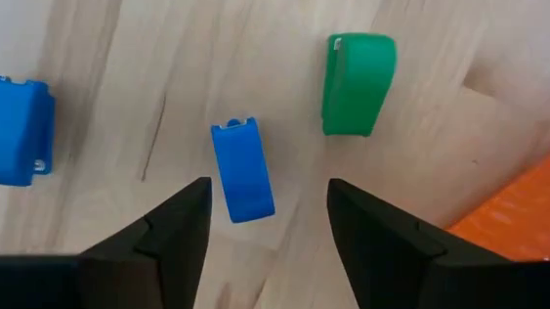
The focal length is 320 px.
gap fingertips the blue stapler near (12,136):
3.6 inches
side shift to align with the green tape roll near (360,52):
right by 1.1 inches
fingertips to the green tape roll along approach axis:
0.5 inches
wrist frame vert delta from the tool axis to the green tape roll:
up by 1.8 inches
